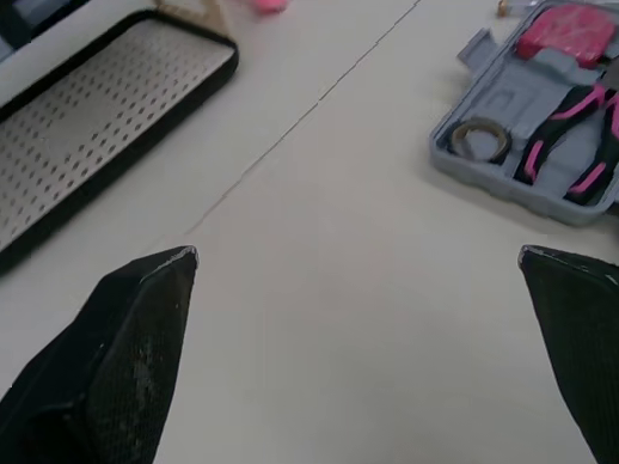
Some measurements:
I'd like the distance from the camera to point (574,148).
298 mm

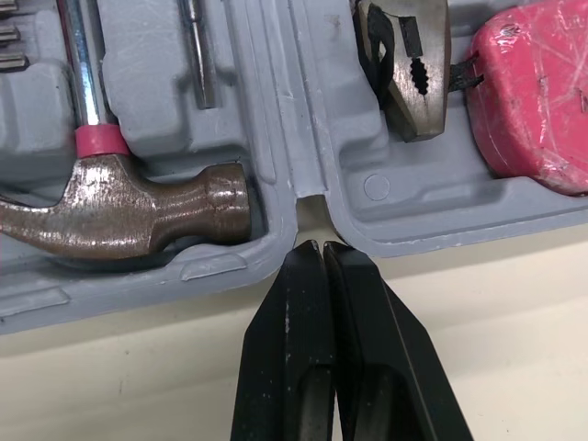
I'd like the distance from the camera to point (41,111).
93 mm

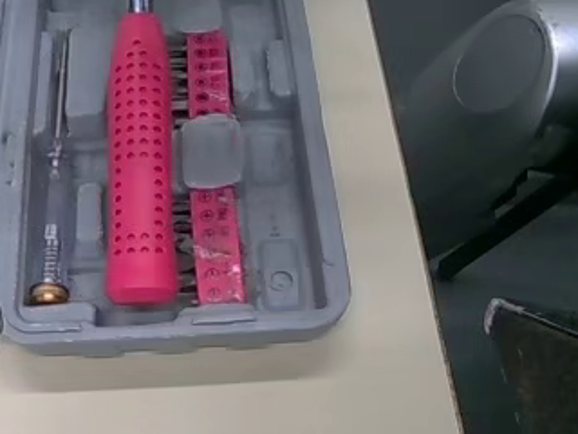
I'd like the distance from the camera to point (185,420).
230 mm

